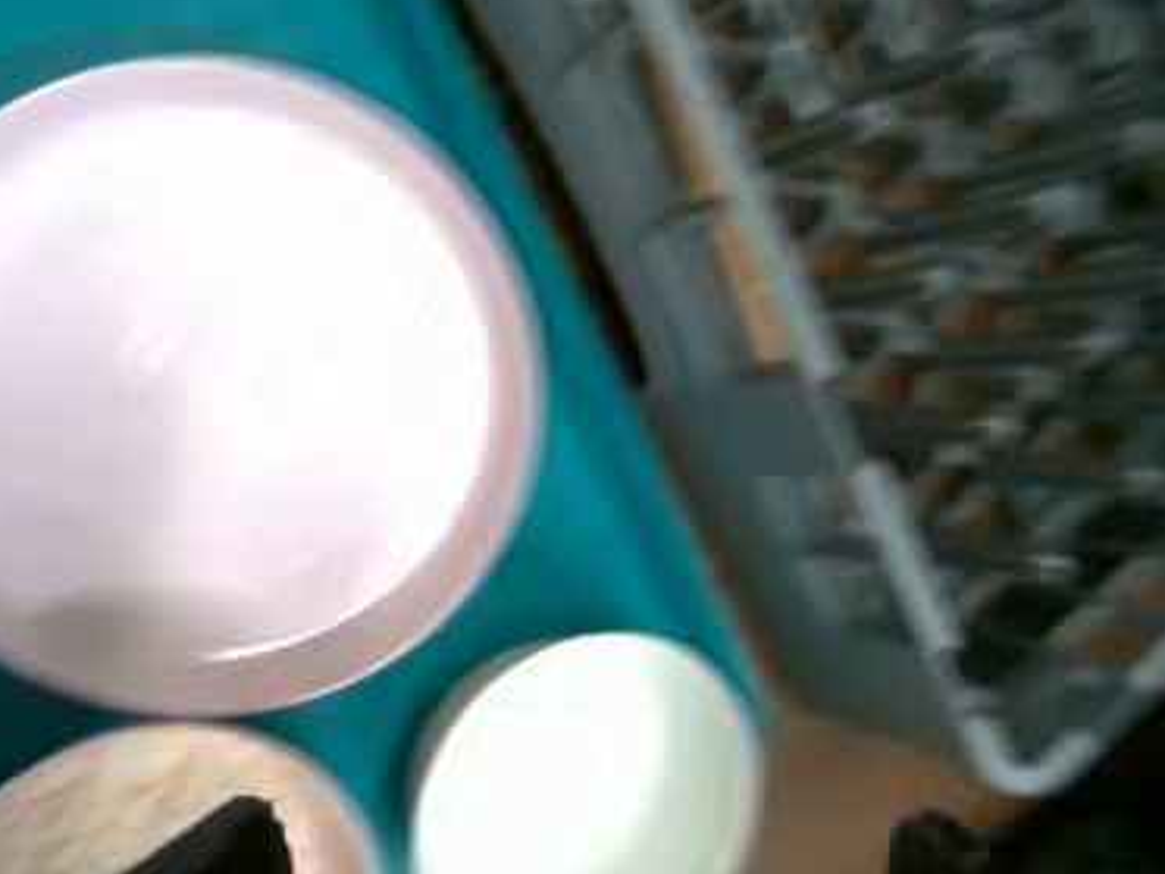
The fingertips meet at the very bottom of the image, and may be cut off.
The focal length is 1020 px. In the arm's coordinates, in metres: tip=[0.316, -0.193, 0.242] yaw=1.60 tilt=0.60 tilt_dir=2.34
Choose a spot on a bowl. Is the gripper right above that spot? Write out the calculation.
Bowl: pixel (593, 753)
Going straight down, the gripper lands at: (233, 551)
Offset right in the image ≈ 0.113 m
Offset up in the image ≈ -0.072 m
Image right, in the arm's axes = (cos(yaw), sin(yaw)) = (cos(1.60), sin(1.60)) = (-0.029, 1.000)
Image up, in the arm's axes = (-sin(yaw), cos(yaw)) = (-1.000, -0.029)
Move = offset right · image right + offset up · image up = 0.113 · (-0.029, 1.000) + (-0.072) · (-1.000, -0.029) = (0.069, 0.115) m
Target = tip + move = (0.316, -0.193) + (0.069, 0.115) = (0.385, -0.078) m
Distance to move = √(0.069² + 0.115²) = 0.134 m
Lined up (within 0.02 m)? 0.134 ≥ 0.02, so no
